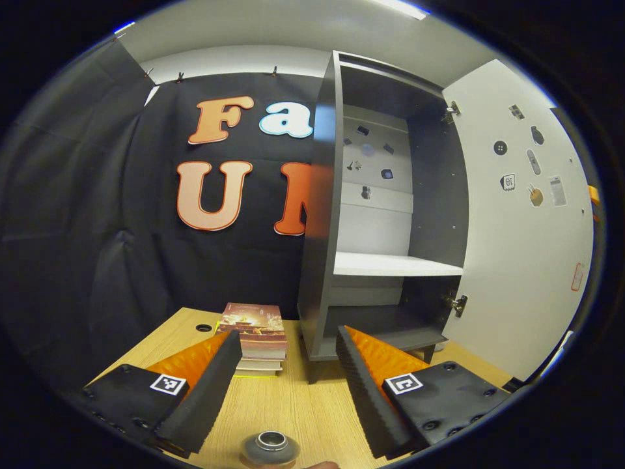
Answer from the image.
### Range to the spot at pixel (345, 354)? Use mm.
119 mm.

### What depth does the camera see the spot at pixel (400, 224) at? Use mm.
676 mm.

### What depth does the camera see the spot at pixel (190, 193) at? Use mm.
710 mm.

